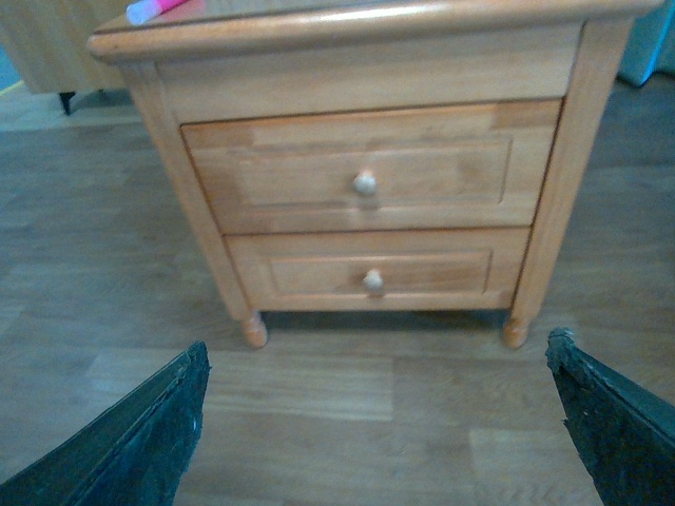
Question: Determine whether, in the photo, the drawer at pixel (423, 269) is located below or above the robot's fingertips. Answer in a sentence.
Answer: In the photo, the drawer at pixel (423, 269) is above the robot's fingertips.

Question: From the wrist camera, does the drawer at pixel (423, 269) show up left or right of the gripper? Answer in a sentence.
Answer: To center on the drawer at pixel (423, 269), the arm must translate right.

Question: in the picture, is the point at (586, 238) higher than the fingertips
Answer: Yes.

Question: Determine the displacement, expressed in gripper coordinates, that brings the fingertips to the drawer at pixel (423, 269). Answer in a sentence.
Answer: The fingertips will meet the drawer at pixel (423, 269) after a gripper-frame move of 0.099 m to the right, 0.212 m down and 0.383 m forward.

